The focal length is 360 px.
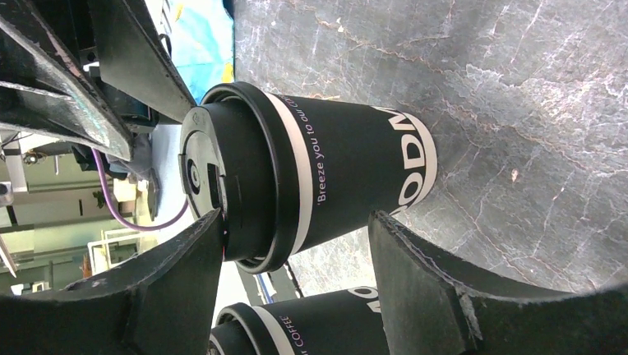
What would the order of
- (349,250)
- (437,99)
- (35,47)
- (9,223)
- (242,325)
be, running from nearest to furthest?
(35,47) → (242,325) → (437,99) → (349,250) → (9,223)

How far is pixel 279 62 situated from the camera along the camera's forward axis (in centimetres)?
34.4

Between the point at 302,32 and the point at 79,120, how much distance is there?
20.1 centimetres

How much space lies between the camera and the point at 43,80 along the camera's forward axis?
0.160 metres

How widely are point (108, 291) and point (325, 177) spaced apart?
0.092 meters

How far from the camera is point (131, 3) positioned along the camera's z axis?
18.3 centimetres

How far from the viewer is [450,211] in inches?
7.90

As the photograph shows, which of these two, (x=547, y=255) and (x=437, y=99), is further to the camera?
(x=437, y=99)

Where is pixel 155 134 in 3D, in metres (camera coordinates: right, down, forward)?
(-0.395, -0.108, 0.870)

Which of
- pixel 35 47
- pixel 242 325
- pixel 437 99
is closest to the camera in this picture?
pixel 35 47

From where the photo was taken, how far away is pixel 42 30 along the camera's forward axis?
147mm

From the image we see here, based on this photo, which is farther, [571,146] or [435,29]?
[435,29]

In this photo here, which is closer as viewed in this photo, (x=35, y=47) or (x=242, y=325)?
(x=35, y=47)

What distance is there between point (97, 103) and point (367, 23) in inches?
6.87

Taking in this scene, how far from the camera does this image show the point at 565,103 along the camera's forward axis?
15.0 centimetres

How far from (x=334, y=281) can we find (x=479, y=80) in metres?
0.191

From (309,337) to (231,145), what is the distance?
0.355 feet

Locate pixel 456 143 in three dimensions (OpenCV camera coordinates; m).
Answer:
(0.077, -0.018, 0.194)

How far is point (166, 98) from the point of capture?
0.198 m

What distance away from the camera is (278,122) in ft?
0.456

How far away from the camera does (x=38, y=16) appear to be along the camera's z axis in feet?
0.485

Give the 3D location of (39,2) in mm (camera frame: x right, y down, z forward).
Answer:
(-139, -88, 173)

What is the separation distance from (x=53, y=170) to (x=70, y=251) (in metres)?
0.981
